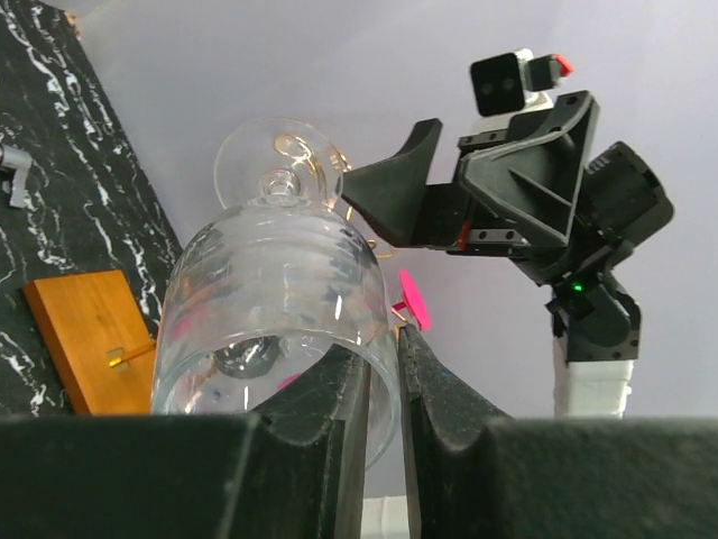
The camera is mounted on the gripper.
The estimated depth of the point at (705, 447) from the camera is 31 millimeters.
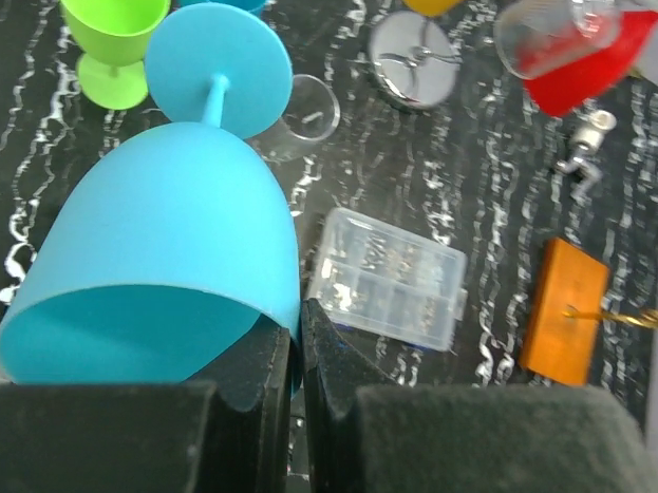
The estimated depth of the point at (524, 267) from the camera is 726 millimeters.
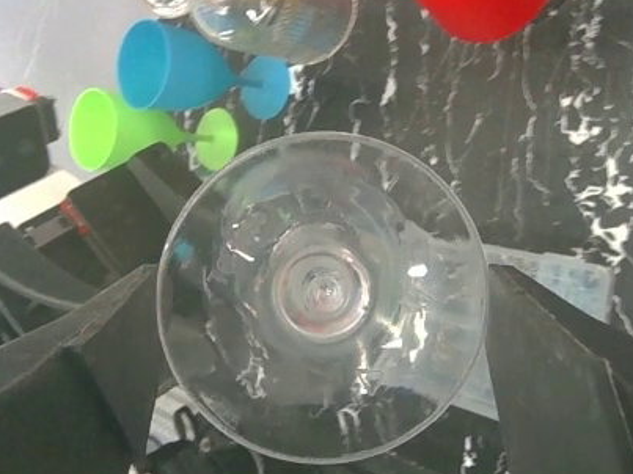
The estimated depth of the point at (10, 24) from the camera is 810 millimeters.
